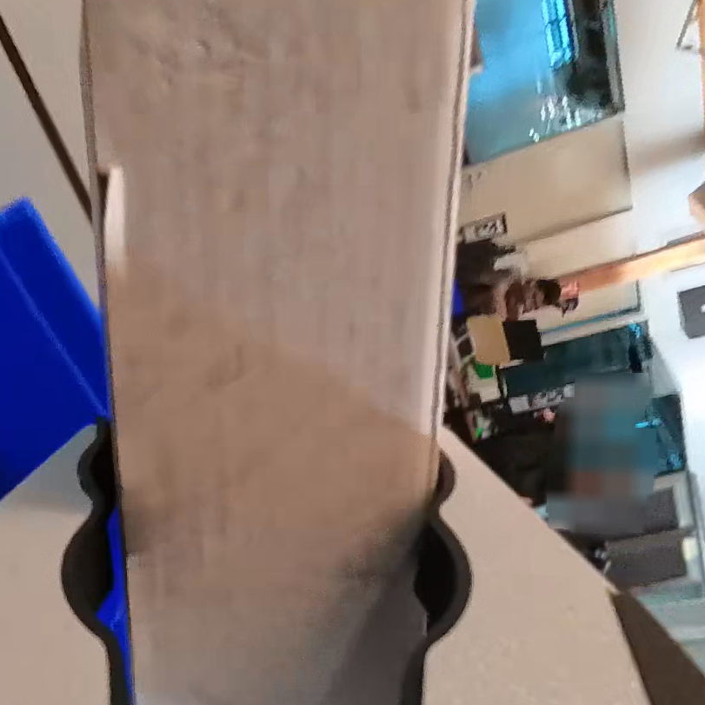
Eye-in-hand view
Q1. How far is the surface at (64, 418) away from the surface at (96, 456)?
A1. 263 millimetres

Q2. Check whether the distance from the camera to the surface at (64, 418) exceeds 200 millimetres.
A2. yes

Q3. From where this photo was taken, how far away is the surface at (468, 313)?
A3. 4718 millimetres

